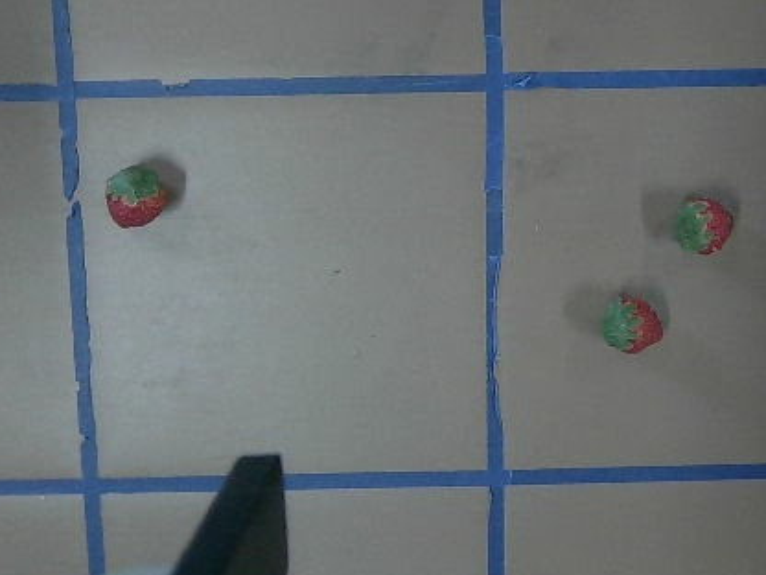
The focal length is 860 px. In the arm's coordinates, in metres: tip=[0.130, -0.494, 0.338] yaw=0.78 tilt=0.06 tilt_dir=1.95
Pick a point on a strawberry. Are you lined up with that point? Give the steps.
Strawberry: pixel (137, 198)
Going straight down, the gripper lands at: (487, 233)
Error right in the image: about -0.192 m
Error up in the image: about 0.028 m
Image right, in the arm's axes = (cos(yaw), sin(yaw)) = (cos(0.78), sin(0.78)) = (0.711, 0.703)
Image up, in the arm's axes = (-sin(yaw), cos(yaw)) = (-0.703, 0.711)
Move = error right * image right + error up * image up = -0.192 * (0.711, 0.703) + 0.028 * (-0.703, 0.711) = (-0.156, -0.115) m
Target = tip + move = (0.130, -0.494) + (-0.156, -0.115) = (-0.026, -0.609) m
Length of the move = sqrt((-0.156)^2 + (-0.115)^2) = 0.194 m
Lined up (within 0.02 m)? 0.194 >= 0.02, so no
